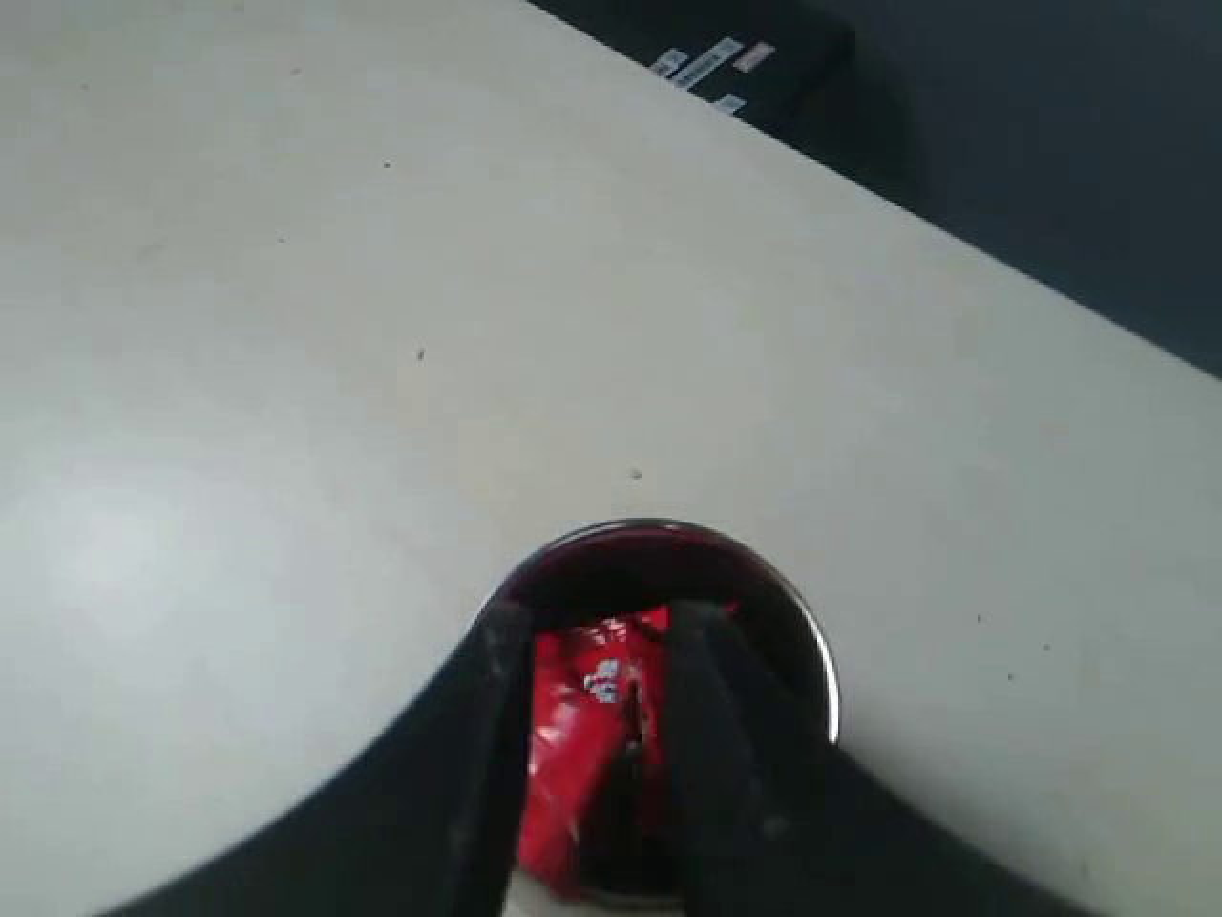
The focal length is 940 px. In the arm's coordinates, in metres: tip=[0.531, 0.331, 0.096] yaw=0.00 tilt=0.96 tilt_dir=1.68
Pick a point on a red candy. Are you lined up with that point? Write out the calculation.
Red candy: at (575, 747)
Where the gripper would land if lowered straight down: (630, 741)
Offset right in the image ≈ -0.009 m
Offset up in the image ≈ -0.001 m
Image right, in the arm's axes = (cos(yaw), sin(yaw)) = (cos(0.00), sin(0.00)) = (1.000, 0.000)
Image up, in the arm's axes = (-sin(yaw), cos(yaw)) = (0.000, 1.000)
Move = offset right × image right + offset up × image up = -0.009 × (1.000, 0.000) + (-0.001) × (0.000, 1.000) = (-0.009, -0.001) m
New position = tip + move = (0.531, 0.331) + (-0.009, -0.001) = (0.522, 0.330) m
Distance to move = √((-0.009)² + (-0.001)²) = 0.009 m
Lined up (within 0.02 m)? 0.009 < 0.02, so yes
